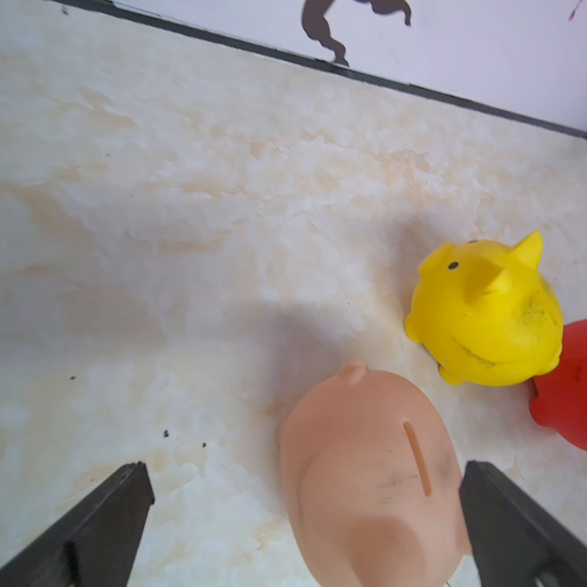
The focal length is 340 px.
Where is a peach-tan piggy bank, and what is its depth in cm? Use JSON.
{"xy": [368, 462], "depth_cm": 16.5}
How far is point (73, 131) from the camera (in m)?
0.264
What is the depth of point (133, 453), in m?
0.211
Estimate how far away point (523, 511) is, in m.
0.073
